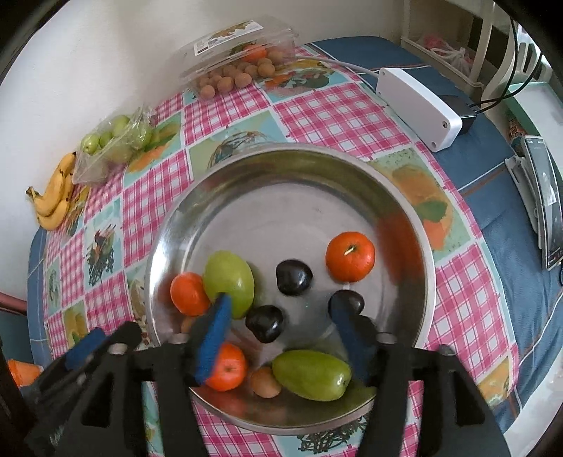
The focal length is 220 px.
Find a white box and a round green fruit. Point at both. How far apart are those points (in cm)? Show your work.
White box: pixel (418, 105), depth ≈ 15.7 cm
Round green fruit: pixel (229, 281), depth ≈ 14.7 cm
Difference across the image ≈ 24.8 cm
Depth difference = 15.7 − 14.7 = 1.0 cm
Total distance = √(difference across the image² + depth difference²) = √(24.8² + 1.0²) = 24.8 cm
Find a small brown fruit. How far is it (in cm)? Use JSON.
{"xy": [265, 383], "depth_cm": 13.1}
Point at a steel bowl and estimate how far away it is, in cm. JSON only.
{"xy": [422, 246], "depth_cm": 12.4}
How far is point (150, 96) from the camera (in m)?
0.291
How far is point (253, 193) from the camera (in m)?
0.194
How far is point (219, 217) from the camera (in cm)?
19.6
